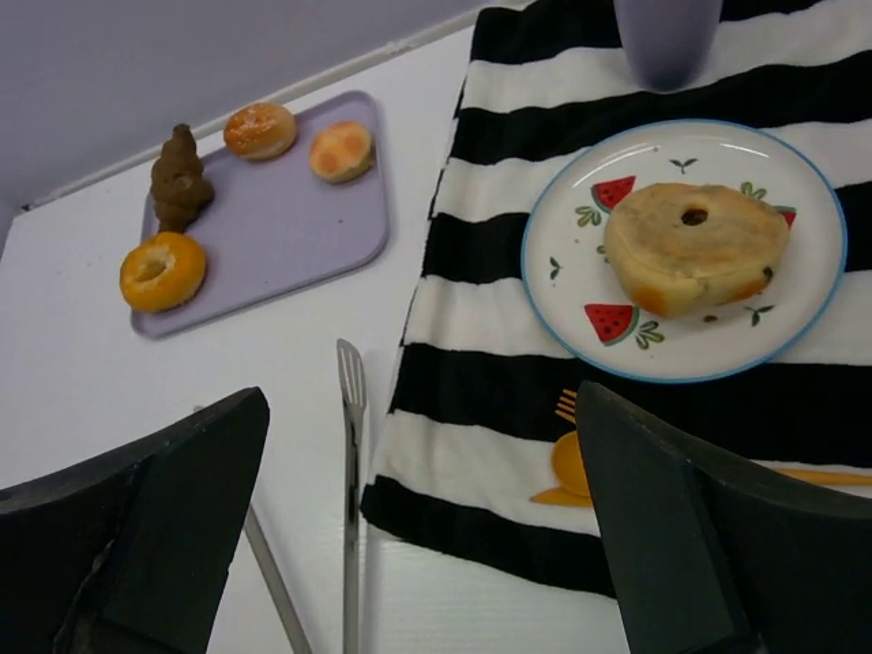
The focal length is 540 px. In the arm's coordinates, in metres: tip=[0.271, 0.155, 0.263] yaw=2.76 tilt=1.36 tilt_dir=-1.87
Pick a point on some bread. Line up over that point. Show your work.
Bread: pixel (695, 248)
Where the gripper would land: (571, 510)
Offset right in the image ≈ 0.100 m
Offset up in the image ≈ 0.137 m
Image right, in the arm's axes = (cos(yaw), sin(yaw)) = (cos(2.76), sin(2.76)) = (-0.928, 0.372)
Image up, in the arm's axes = (-sin(yaw), cos(yaw)) = (-0.372, -0.928)
Move = offset right × image right + offset up × image up = 0.100 × (-0.928, 0.372) + 0.137 × (-0.372, -0.928) = (-0.144, -0.090) m
Target = tip + move = (0.271, 0.155) + (-0.144, -0.090) = (0.127, 0.065) m
Distance to move = √((-0.144)² + (-0.090)²) = 0.170 m
Lined up before moving (within 0.02 m)? 0.170 ≥ 0.02, so no
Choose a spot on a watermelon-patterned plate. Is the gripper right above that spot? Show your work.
Watermelon-patterned plate: pixel (552, 293)
Where the gripper would land: (571, 510)
Offset right in the image ≈ 0.007 m (measured parallel to the ground, though from here the point appears left of the landing spot)
Offset up in the image ≈ 0.150 m
Image right, in the arm's axes = (cos(yaw), sin(yaw)) = (cos(2.76), sin(2.76)) = (-0.928, 0.372)
Image up, in the arm's axes = (-sin(yaw), cos(yaw)) = (-0.372, -0.928)
Move = offset right × image right + offset up × image up = 0.007 × (-0.928, 0.372) + 0.150 × (-0.372, -0.928) = (-0.062, -0.137) m
Target = tip + move = (0.271, 0.155) + (-0.062, -0.137) = (0.209, 0.018) m
Distance to move = √((-0.062)² + (-0.137)²) = 0.150 m
Lined up (within 0.02 m)? 0.150 ≥ 0.02, so no
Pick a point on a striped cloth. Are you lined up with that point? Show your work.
Striped cloth: pixel (457, 279)
Where the gripper would land: (571, 510)
Offset right in the image ≈ -0.066 m
Offset up in the image ≈ 0.178 m
Image right, in the arm's axes = (cos(yaw), sin(yaw)) = (cos(2.76), sin(2.76)) = (-0.928, 0.372)
Image up, in the arm's axes = (-sin(yaw), cos(yaw)) = (-0.372, -0.928)
Move = offset right × image right + offset up × image up = -0.066 × (-0.928, 0.372) + 0.178 × (-0.372, -0.928) = (-0.005, -0.190) m
Target = tip + move = (0.271, 0.155) + (-0.005, -0.190) = (0.266, -0.035) m
Distance to move = √((-0.005)² + (-0.190)²) = 0.190 m
Lined up (within 0.02 m)? 0.190 ≥ 0.02, so no
